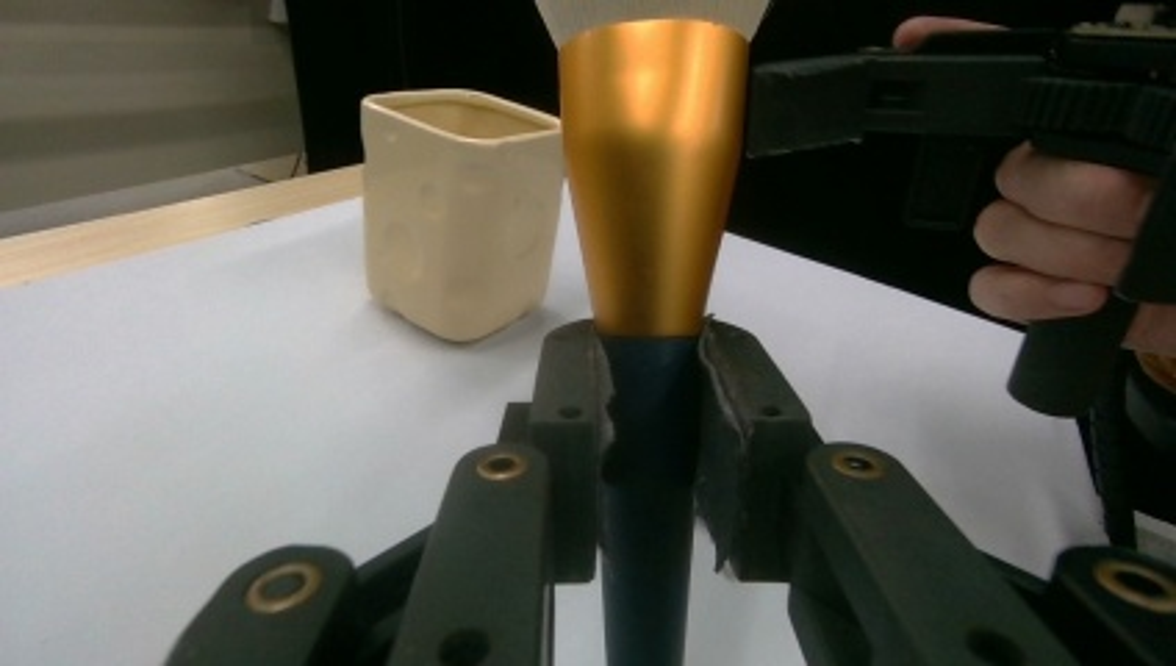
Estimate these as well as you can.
Operator: Looking at the cup at (464, 151), how wide is it? A rough figure will do.
Robot: 96mm
Operator: Find the depth of the cup at (464, 151). A rough figure will do.
Robot: 254mm
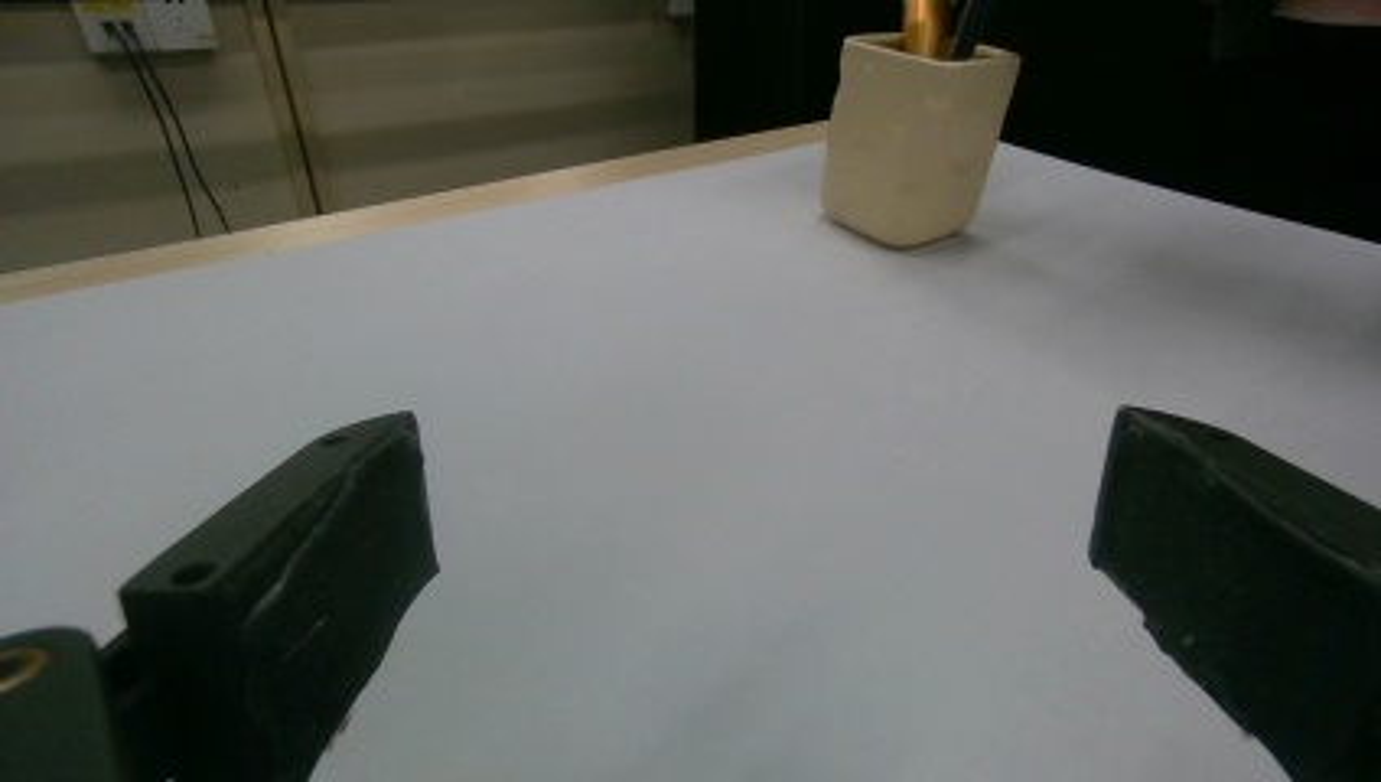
Operator: Find the depth of the cup at (916, 112). A rough figure will do.
Robot: 384mm
